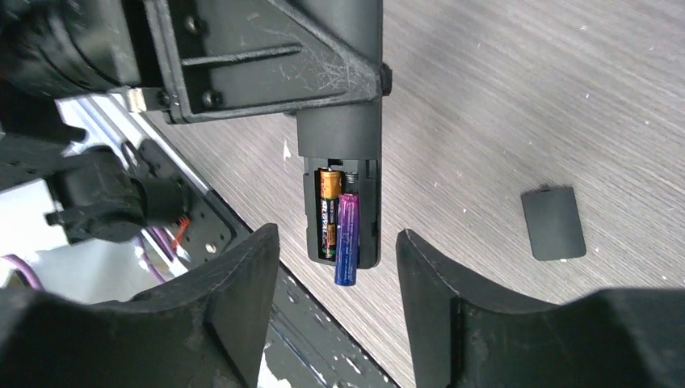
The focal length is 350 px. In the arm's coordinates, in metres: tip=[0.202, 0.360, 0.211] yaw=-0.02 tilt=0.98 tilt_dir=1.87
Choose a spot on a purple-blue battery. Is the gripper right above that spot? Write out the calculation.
Purple-blue battery: at (348, 205)
Spot straight below the gripper: (348, 232)
Offset right in the picture ≈ 0.001 m
Offset up in the picture ≈ 0.013 m
Picture right, in the arm's axes = (cos(yaw), sin(yaw)) = (cos(-0.02), sin(-0.02)) = (1.000, -0.020)
Picture up, in the arm's axes = (-sin(yaw), cos(yaw)) = (0.020, 1.000)
Move = offset right · picture right + offset up · picture up = 0.001 · (1.000, -0.020) + 0.013 · (0.020, 1.000) = (0.001, 0.013) m
Target = tip + move = (0.202, 0.360) + (0.001, 0.013) = (0.203, 0.373) m
Length of the move = √(0.001² + 0.013²) = 0.013 m
Lined up (within 0.02 m)? 0.013 < 0.02, so yes
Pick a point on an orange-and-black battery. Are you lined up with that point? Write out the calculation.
Orange-and-black battery: at (331, 177)
Spot straight below the gripper: (348, 232)
Offset right in the picture ≈ -0.008 m
Offset up in the picture ≈ 0.026 m
Picture right, in the arm's axes = (cos(yaw), sin(yaw)) = (cos(-0.02), sin(-0.02)) = (1.000, -0.020)
Picture up, in the arm's axes = (-sin(yaw), cos(yaw)) = (0.020, 1.000)
Move = offset right · picture right + offset up · picture up = -0.008 · (1.000, -0.020) + 0.026 · (0.020, 1.000) = (-0.007, 0.026) m
Target = tip + move = (0.202, 0.360) + (-0.007, 0.026) = (0.195, 0.386) m
Length of the move = √((-0.007)² + 0.026²) = 0.027 m
Lined up (within 0.02 m)? 0.027 ≥ 0.02, so no
